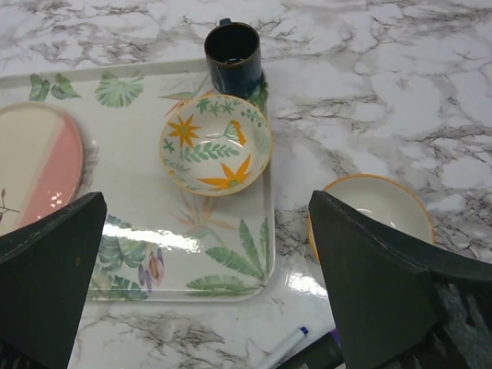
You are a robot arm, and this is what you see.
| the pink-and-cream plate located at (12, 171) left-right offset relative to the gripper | Left 0.26m |
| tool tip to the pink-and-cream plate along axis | 0.20m |
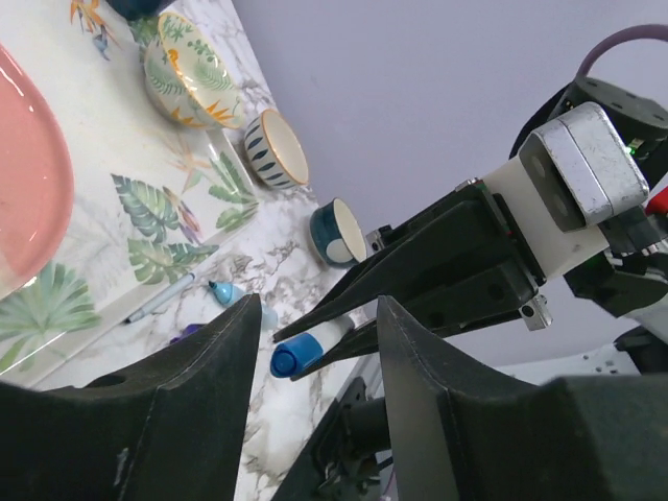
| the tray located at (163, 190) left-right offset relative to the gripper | Left 0.15m |
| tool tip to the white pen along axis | 0.13m |
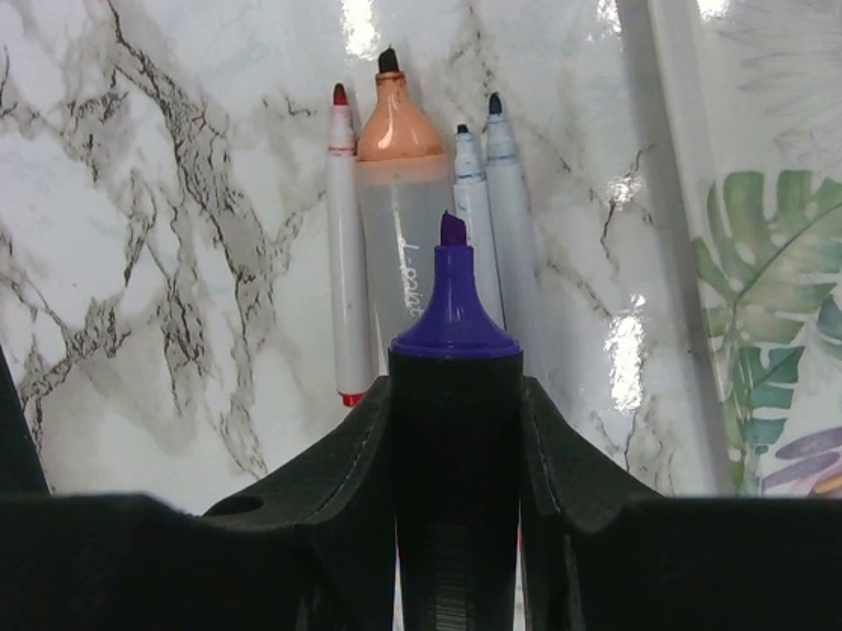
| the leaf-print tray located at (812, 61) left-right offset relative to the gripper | Right 0.08m |
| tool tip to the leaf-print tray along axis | 0.05m |
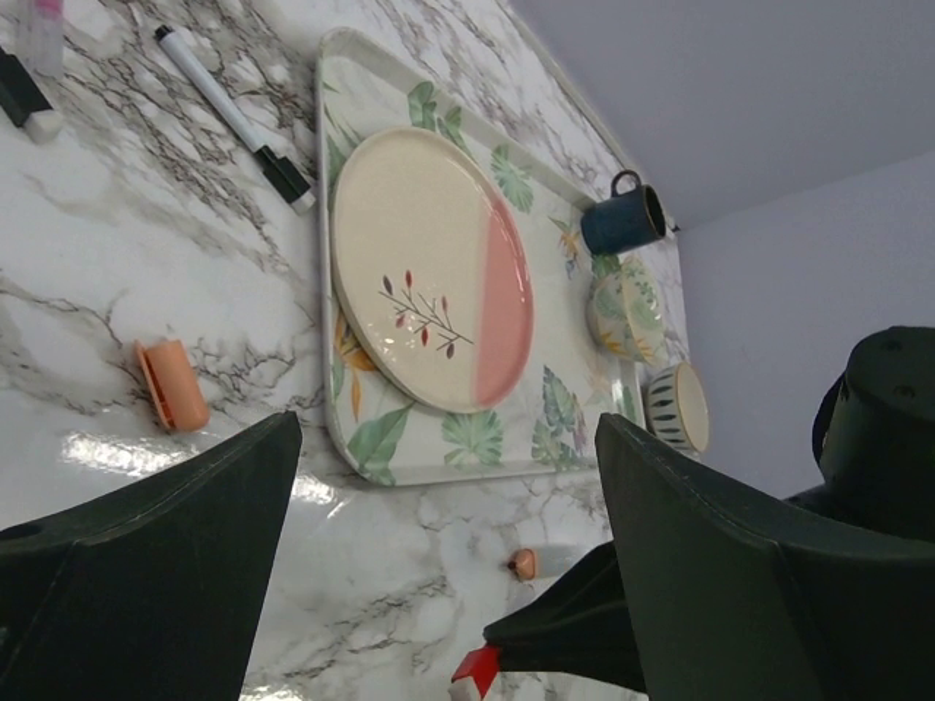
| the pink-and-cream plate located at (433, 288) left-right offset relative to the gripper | Left 0.02m |
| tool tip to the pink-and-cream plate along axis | 0.21m |
